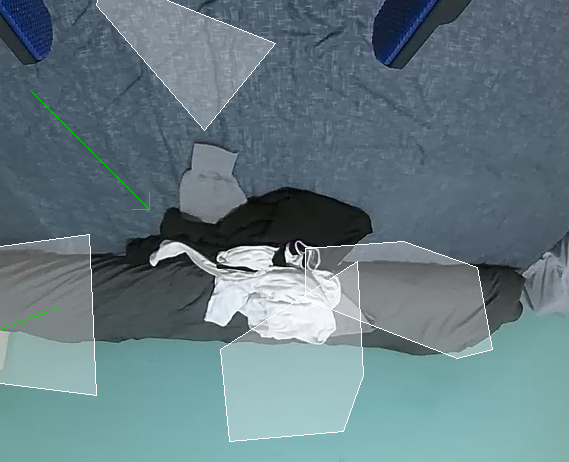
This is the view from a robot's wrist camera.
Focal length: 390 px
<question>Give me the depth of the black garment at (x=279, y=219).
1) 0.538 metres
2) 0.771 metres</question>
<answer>2</answer>
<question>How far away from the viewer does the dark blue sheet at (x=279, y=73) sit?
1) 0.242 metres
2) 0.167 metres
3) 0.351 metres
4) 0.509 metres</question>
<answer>4</answer>
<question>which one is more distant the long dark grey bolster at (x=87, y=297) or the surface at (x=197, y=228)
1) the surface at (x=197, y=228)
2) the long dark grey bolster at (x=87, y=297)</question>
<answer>2</answer>
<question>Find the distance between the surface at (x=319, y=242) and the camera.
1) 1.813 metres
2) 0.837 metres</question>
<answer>2</answer>
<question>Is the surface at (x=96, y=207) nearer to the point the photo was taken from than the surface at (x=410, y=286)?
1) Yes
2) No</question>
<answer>1</answer>
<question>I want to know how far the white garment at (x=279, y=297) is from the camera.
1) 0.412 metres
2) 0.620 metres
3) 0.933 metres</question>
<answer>3</answer>
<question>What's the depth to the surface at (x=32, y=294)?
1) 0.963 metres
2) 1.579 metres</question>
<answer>1</answer>
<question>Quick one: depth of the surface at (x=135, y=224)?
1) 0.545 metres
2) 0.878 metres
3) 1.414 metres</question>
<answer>2</answer>
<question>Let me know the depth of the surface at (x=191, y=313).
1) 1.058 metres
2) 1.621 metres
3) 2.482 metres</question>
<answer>1</answer>
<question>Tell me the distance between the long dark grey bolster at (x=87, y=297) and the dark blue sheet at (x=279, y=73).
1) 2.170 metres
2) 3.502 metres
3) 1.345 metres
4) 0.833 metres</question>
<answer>4</answer>
